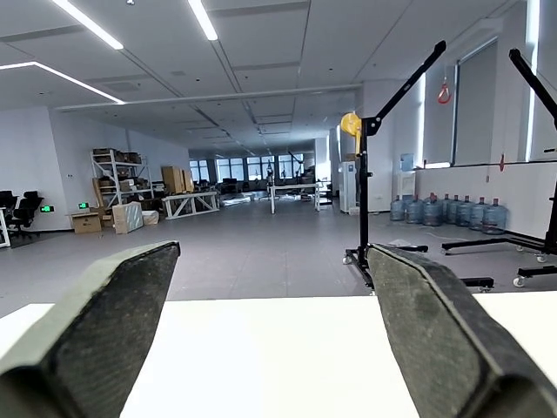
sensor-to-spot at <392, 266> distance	7.8 cm
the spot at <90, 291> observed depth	6.0 cm
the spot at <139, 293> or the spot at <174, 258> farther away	The spot at <174, 258>
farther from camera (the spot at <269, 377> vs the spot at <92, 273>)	The spot at <269, 377>
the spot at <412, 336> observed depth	6.8 cm
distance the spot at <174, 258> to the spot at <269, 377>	24.3 cm
